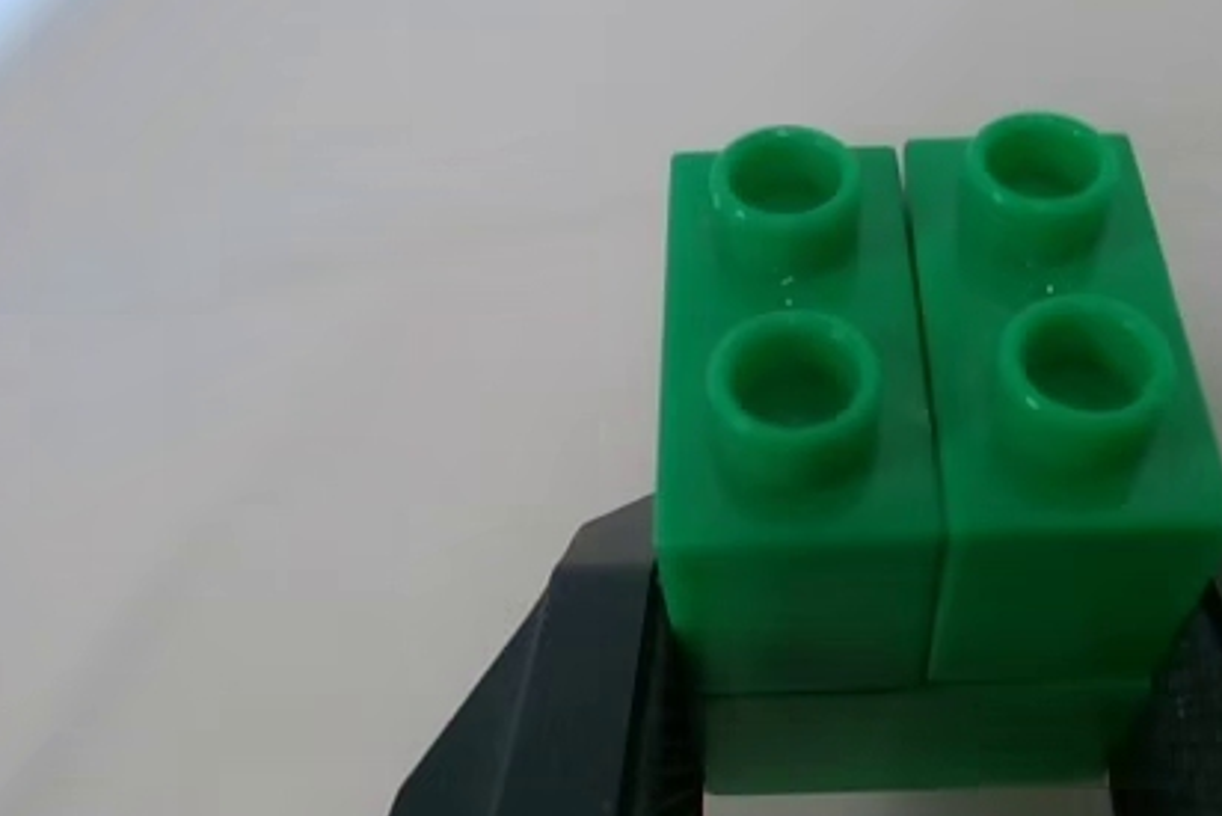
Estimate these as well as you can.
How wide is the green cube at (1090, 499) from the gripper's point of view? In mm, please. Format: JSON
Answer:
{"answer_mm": 16}
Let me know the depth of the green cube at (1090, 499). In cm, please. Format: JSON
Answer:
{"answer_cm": 6.6}
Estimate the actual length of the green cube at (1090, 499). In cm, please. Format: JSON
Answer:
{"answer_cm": 3.7}
